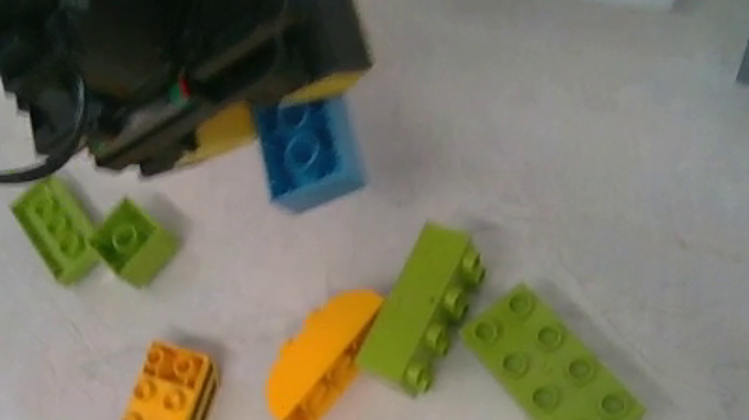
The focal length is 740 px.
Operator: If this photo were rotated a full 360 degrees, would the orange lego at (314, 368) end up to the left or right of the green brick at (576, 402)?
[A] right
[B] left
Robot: [B]
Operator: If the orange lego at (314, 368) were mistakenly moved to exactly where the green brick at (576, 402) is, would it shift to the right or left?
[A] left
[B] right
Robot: [B]
